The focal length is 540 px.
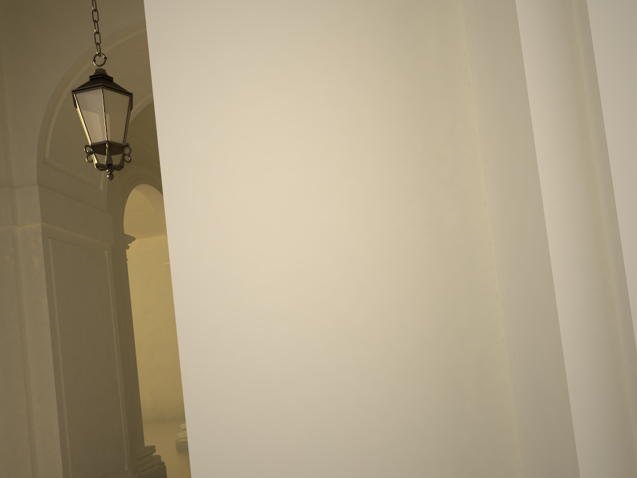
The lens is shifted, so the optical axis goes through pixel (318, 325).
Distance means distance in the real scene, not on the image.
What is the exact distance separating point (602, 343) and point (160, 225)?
19199 mm

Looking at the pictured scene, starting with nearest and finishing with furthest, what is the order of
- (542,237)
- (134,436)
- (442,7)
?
(542,237) → (442,7) → (134,436)

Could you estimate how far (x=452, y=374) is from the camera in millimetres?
877

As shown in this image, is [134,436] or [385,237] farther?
[134,436]

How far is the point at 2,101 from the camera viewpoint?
619cm

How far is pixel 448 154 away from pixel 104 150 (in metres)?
4.05

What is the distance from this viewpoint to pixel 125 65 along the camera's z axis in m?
6.59

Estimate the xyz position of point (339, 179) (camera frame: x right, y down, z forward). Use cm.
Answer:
(4, -25, 92)

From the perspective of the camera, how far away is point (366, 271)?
908mm

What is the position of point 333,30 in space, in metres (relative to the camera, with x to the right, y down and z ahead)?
(0.02, -0.51, 0.93)

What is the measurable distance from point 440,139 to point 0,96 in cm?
689

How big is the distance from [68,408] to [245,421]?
19.6 feet

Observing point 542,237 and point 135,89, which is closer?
point 542,237

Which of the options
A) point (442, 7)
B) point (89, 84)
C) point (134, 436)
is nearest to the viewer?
point (442, 7)

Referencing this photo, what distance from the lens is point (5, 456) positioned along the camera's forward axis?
6011 millimetres

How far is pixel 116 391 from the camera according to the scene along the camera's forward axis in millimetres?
7217

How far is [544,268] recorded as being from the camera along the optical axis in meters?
0.54

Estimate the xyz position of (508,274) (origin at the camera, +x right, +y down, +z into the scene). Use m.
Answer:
(0.26, -0.07, 0.75)

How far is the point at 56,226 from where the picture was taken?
634 centimetres

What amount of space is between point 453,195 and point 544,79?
0.37 meters

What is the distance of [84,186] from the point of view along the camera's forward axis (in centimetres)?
703

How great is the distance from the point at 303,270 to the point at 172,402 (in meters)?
19.7

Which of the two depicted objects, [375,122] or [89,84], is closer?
[375,122]
